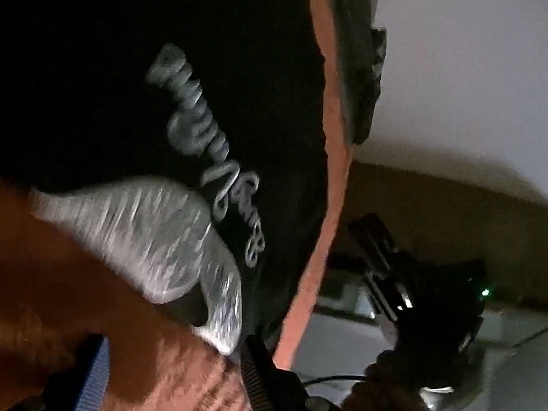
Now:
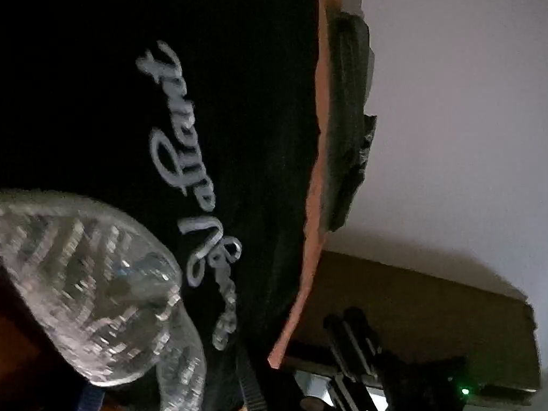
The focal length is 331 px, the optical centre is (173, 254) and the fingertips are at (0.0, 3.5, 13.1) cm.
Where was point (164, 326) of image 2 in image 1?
[203, 250]
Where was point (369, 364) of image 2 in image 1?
[390, 263]
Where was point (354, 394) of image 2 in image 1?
[385, 291]
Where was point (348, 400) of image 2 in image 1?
[380, 296]
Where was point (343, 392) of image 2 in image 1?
[375, 289]
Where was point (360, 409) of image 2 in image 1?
[391, 305]
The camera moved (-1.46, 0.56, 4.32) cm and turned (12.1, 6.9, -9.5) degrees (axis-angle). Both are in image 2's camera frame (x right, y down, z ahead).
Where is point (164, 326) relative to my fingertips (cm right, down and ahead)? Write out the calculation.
Same point in image 1: (203, 250)
Lens distortion: small
Corrected for the turn = (203, 250) rotated by (-12.1, -6.9, 9.5) degrees = (158, 322)
Shift in x = 158 − 164 = -6 px, too small to triangulate
Depth ≈ 13.1 cm
Right of the camera = (x − centre x) × depth ÷ focal length = (164 − 173) × 13.1 ÷ 331 = -0.4 cm
Down from the camera = (y − centre y) × depth ÷ focal length = (326 − 254) × 13.1 ÷ 331 = 2.8 cm
Offset = (right, down, depth) − fingertips = (-0.4, 2.8, 13.1) − (0.0, 3.5, 13.1) = (-0.4, -0.7, 0.0) cm
Between the fingers? yes
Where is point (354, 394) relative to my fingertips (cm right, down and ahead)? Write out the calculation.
Same point in image 1: (385, 291)
Lens distortion: too large to triangulate
Depth ≈ 26.0 cm
Right of the camera ≈ 17.3 cm
Down from the camera ≈ 13.4 cm
Offset = (right, down, depth) − fingertips = (17.3, 13.4, 26.0) − (0.0, 3.5, 13.1) = (17.3, 9.9, 12.9) cm
Between the fingers? no
